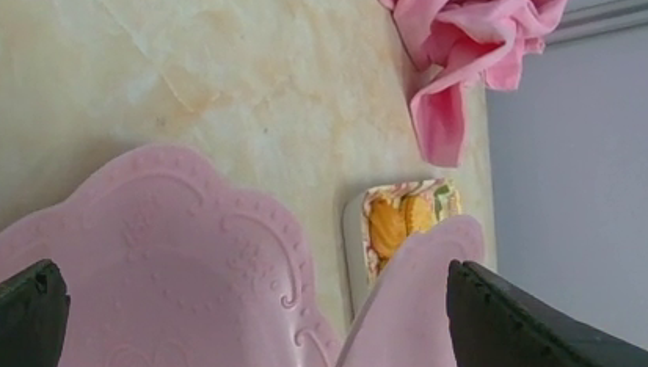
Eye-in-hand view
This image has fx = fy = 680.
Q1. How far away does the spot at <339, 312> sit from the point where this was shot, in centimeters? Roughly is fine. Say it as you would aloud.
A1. Forty-two centimetres.

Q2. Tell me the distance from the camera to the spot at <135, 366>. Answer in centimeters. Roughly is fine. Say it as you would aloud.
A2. Twenty-six centimetres.

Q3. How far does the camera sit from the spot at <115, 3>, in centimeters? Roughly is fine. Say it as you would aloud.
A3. Twenty-eight centimetres.

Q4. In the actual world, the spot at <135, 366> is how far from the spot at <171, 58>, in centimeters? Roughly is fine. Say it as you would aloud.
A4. Fourteen centimetres.

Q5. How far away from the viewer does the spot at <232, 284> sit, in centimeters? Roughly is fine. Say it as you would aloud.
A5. Thirty-one centimetres.

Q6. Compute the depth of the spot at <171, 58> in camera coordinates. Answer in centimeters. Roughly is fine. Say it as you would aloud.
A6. Thirty-one centimetres.

